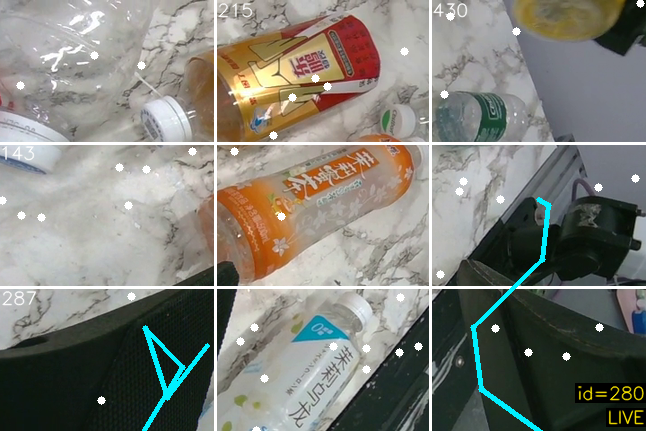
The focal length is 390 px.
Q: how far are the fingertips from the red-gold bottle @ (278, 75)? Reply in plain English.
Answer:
It measures 0.165 m.
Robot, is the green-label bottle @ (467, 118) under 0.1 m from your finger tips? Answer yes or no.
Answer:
No.
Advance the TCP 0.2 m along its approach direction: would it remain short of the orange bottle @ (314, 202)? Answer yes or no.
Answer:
No.
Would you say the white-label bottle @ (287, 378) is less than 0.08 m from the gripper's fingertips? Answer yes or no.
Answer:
No.
